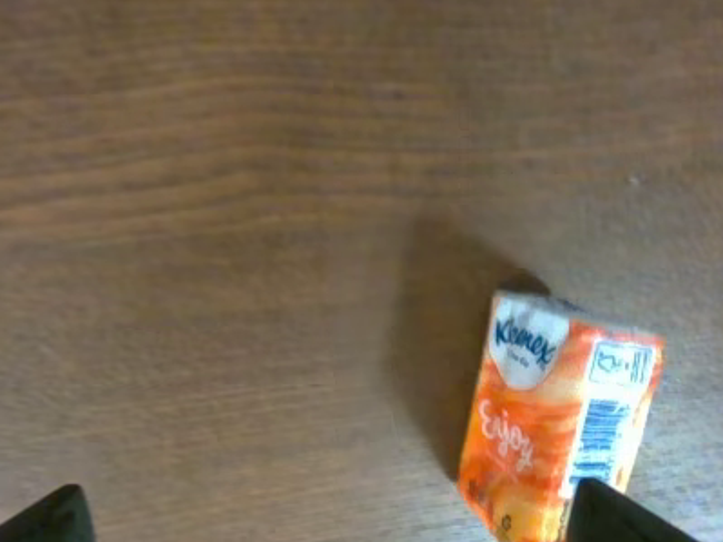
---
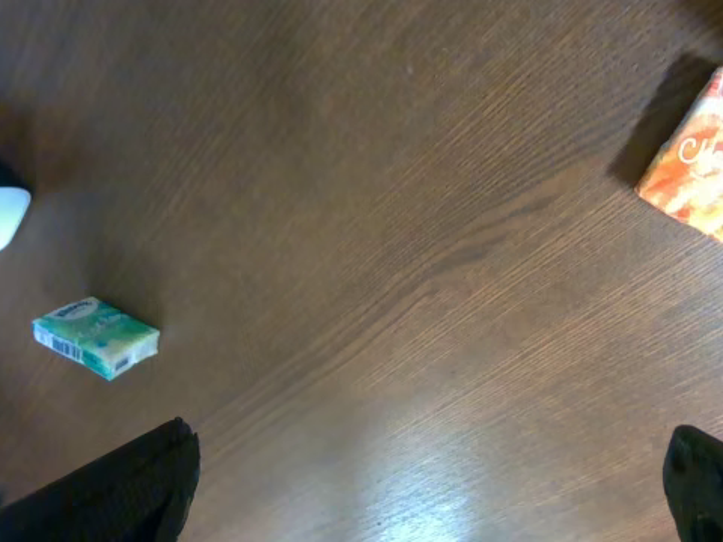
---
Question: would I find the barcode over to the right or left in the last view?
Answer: left

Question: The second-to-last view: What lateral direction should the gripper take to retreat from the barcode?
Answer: left

